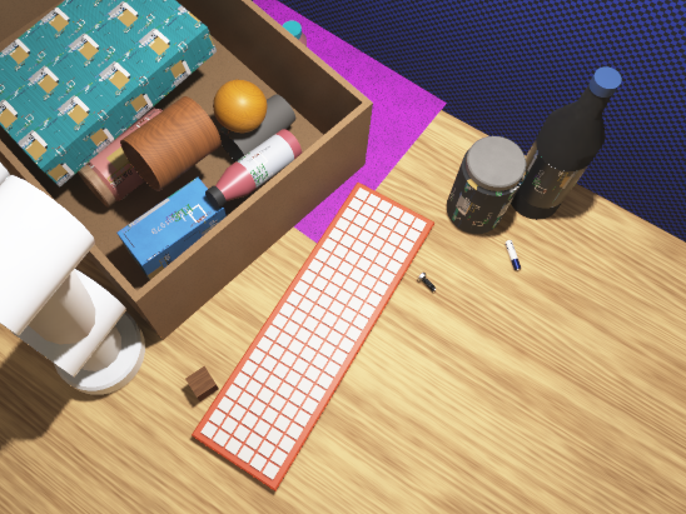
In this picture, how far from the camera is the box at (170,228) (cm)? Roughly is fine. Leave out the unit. 98
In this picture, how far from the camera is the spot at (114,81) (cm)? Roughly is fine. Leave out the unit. 99
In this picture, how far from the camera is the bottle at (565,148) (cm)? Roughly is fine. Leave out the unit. 92
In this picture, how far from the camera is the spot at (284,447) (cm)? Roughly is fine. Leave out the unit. 94
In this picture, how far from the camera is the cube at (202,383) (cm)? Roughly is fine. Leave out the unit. 96
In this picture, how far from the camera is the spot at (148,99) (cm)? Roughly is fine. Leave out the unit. 102
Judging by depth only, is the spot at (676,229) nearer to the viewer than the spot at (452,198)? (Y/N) N.
